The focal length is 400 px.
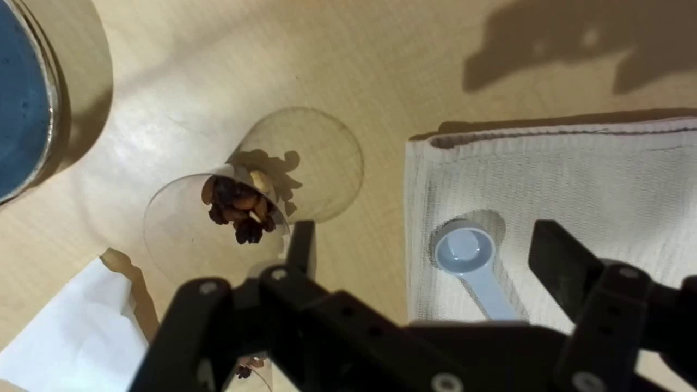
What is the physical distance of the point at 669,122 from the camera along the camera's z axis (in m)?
0.262

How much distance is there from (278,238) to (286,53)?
140 mm

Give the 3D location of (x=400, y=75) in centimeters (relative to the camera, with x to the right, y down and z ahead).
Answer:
(3.3, -8.0, 26.6)

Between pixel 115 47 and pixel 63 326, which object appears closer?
pixel 115 47

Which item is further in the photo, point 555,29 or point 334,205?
point 334,205

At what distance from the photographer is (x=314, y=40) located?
25.8 cm

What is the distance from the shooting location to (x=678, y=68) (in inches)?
10.26

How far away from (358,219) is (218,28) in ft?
0.538

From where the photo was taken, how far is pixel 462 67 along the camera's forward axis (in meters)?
0.263

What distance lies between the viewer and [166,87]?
0.890 ft

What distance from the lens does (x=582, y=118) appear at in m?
0.275

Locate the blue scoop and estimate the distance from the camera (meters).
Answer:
[463,251], 0.300 meters

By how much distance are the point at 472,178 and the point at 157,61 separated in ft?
0.744

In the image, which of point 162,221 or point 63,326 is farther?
point 63,326

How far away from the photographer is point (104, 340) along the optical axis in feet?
1.136

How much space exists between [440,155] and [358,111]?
64mm

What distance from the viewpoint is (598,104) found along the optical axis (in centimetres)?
27.1

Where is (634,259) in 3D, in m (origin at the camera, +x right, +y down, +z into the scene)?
(0.219, 0.048, 0.308)
